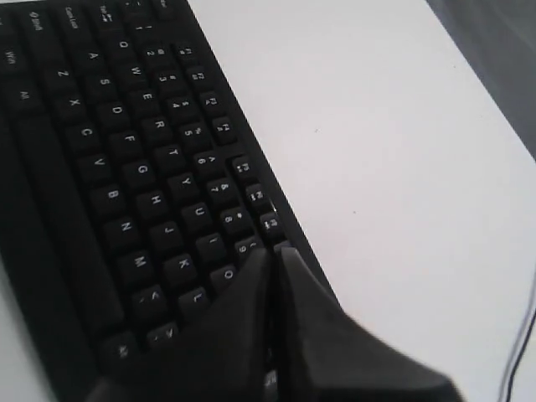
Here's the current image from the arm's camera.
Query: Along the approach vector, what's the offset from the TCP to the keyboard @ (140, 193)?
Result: 0.103m.
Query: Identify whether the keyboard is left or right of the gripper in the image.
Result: Left.
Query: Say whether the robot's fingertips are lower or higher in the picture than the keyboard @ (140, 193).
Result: Lower.
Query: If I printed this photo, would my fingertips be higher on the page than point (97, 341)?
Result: Yes.
